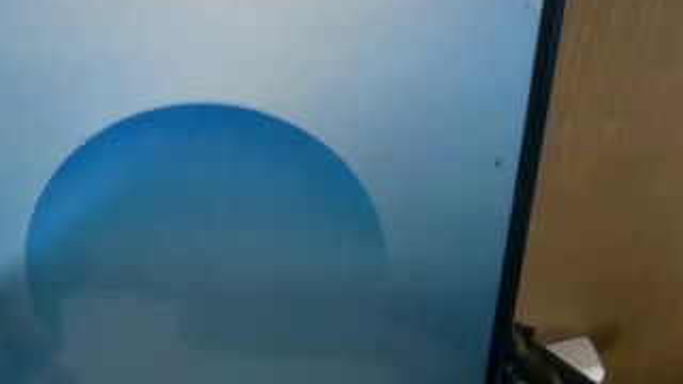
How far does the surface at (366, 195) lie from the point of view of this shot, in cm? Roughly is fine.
8
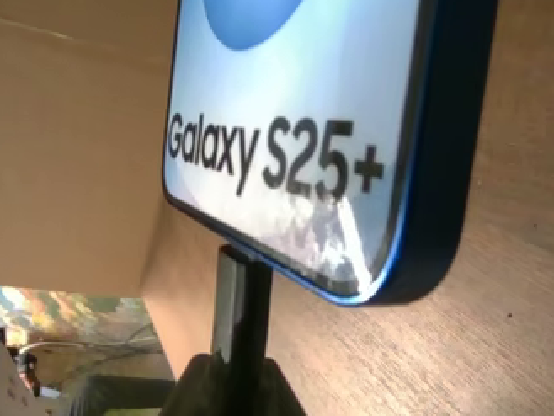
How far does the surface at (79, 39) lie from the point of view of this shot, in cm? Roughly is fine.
73
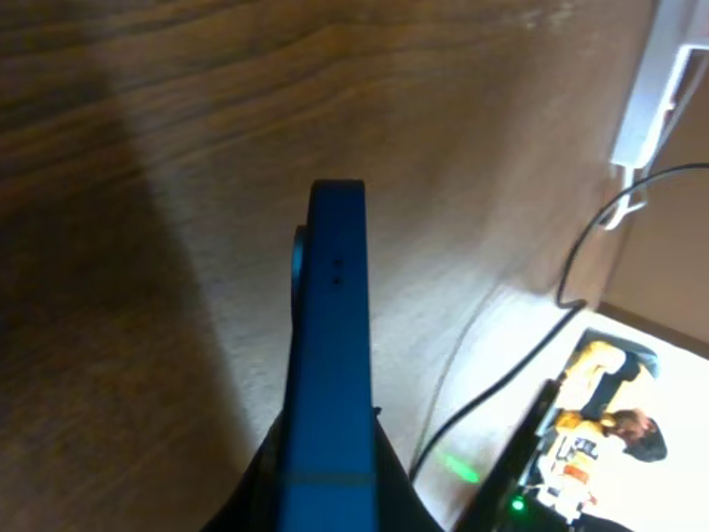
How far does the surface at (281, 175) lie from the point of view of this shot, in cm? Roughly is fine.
11
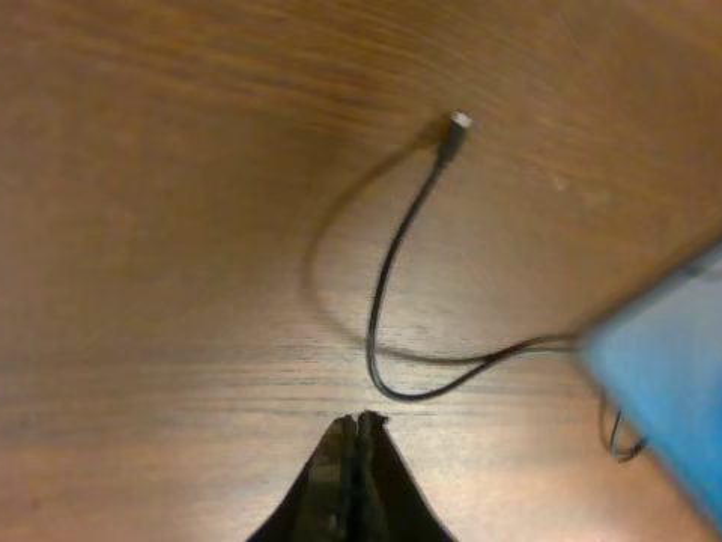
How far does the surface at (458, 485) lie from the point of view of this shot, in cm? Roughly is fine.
38
